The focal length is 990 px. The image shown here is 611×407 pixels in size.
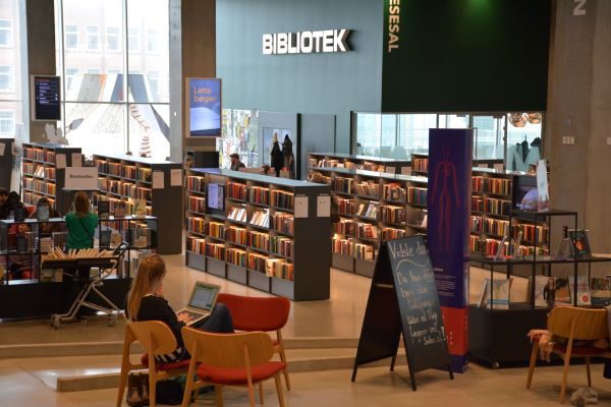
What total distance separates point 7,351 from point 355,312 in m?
3.97

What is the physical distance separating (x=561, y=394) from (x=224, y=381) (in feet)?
9.77

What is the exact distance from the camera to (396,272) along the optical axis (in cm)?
841

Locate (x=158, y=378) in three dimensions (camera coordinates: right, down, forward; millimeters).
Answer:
(-1045, 1240, 7039)

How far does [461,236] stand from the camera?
8.88 meters

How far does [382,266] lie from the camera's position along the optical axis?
27.8 ft

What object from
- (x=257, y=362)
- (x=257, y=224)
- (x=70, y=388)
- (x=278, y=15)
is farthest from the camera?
(x=278, y=15)

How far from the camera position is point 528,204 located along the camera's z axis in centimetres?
982

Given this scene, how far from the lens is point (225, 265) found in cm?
1385

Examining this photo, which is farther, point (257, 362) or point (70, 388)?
point (70, 388)

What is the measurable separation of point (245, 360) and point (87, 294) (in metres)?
4.41

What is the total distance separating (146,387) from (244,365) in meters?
0.98

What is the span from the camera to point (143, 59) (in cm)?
2652

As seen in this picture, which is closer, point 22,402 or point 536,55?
point 22,402

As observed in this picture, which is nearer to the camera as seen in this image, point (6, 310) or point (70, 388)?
point (70, 388)

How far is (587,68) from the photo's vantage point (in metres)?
13.0

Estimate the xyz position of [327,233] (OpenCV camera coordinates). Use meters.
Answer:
(0.27, 0.37, 12.29)

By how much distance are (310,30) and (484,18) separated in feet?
13.0

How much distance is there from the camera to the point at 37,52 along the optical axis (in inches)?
829

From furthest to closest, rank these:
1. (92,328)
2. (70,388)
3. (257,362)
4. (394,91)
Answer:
1. (394,91)
2. (92,328)
3. (70,388)
4. (257,362)

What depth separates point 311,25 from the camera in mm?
22062

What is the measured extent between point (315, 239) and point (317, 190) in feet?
2.01

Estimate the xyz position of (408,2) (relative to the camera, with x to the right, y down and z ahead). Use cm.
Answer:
(203, -395, 1945)
